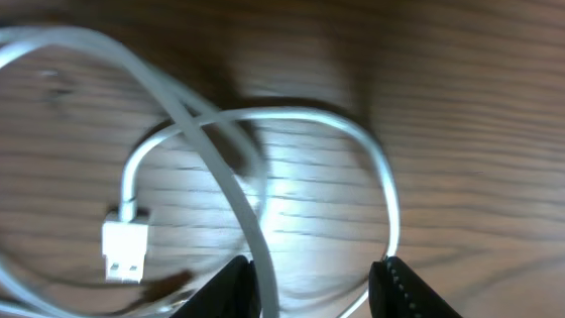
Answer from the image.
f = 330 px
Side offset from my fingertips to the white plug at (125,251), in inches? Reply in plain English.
Taken left-right from the claw, the white plug at (125,251) is located 2.7in to the left.
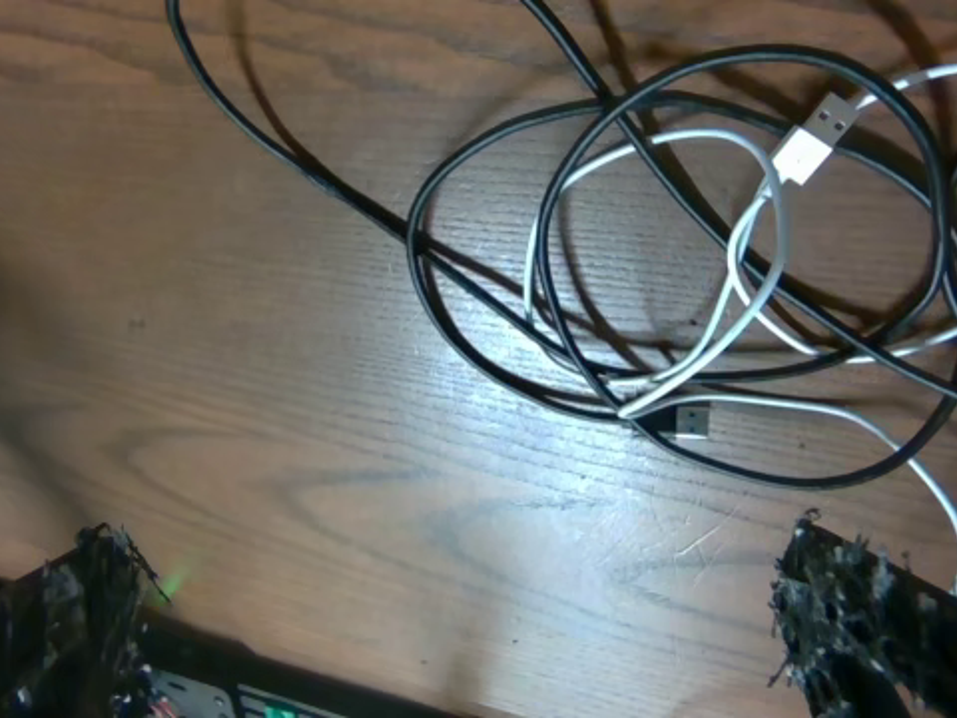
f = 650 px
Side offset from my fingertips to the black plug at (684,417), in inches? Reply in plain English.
Taken left-right from the claw, the black plug at (684,417) is located 3.9in to the right.
